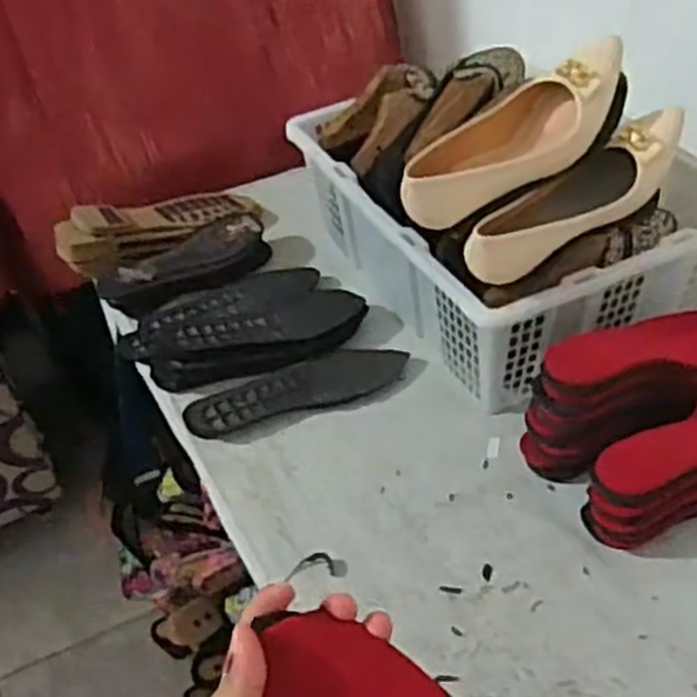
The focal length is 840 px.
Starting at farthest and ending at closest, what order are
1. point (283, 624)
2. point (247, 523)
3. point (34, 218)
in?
point (34, 218) → point (247, 523) → point (283, 624)

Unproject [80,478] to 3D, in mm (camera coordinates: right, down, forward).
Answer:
(-551, 268, 1702)

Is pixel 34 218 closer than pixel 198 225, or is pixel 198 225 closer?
pixel 198 225

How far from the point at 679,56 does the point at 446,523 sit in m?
0.700

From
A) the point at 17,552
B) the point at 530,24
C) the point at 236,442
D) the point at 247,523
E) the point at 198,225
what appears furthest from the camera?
the point at 17,552

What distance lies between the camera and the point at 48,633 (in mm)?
1611

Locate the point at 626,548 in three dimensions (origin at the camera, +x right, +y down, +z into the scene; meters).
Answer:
(0.255, 0.183, 0.754)

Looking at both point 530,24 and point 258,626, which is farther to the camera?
point 530,24

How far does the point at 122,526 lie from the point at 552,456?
3.696ft

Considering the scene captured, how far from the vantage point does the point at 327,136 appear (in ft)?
3.464

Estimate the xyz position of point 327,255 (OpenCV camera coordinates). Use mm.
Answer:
(-29, -122, 1145)

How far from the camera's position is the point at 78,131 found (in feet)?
4.472

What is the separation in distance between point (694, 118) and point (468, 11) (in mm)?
488

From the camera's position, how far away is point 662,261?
0.867m

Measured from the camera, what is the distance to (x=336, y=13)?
4.708 feet

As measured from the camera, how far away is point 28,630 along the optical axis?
161.6 centimetres

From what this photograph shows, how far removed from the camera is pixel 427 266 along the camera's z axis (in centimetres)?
86.5

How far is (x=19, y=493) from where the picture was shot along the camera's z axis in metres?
1.609

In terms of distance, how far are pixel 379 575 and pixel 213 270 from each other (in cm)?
51.2

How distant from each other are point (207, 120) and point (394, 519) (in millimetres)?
871

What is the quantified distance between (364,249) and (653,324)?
0.411m

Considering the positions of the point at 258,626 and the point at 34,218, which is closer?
the point at 258,626

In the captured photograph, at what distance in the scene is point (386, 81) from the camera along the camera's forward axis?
1.058m
